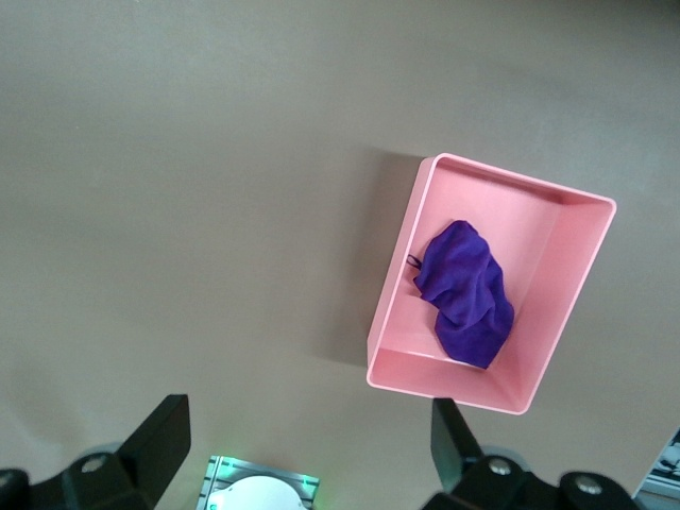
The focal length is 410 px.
the pink bin z-depth: 61 cm
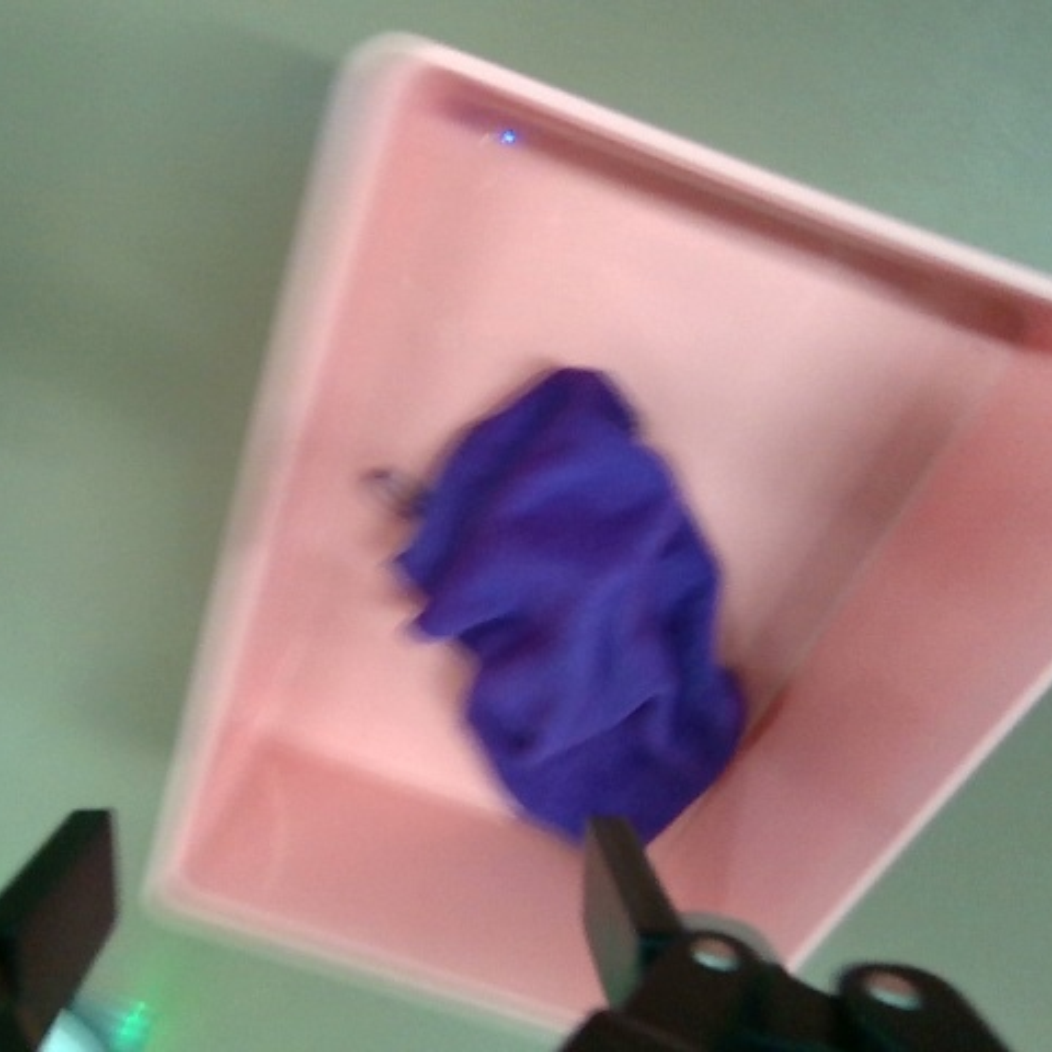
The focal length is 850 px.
the pink bin z-depth: 32 cm
